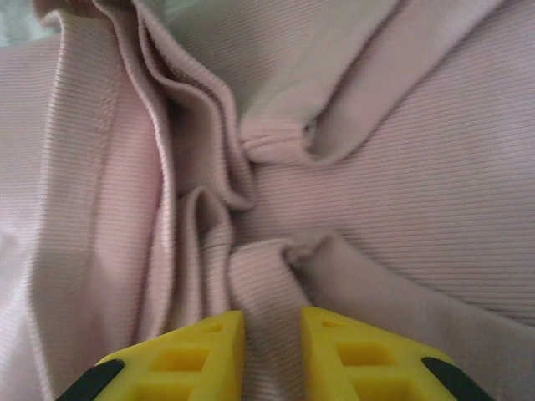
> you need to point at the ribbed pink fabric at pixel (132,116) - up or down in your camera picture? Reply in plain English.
Direction: up.
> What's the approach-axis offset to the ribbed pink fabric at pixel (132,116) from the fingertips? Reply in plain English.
1.7 inches along the approach axis.
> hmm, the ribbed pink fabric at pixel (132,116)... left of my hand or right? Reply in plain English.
I'm going with left.
